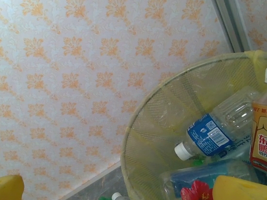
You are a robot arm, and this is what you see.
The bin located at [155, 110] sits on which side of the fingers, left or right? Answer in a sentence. Measured against the claw, the bin located at [155, 110] lies right.
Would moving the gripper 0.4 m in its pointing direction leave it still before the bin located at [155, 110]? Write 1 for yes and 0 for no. 0
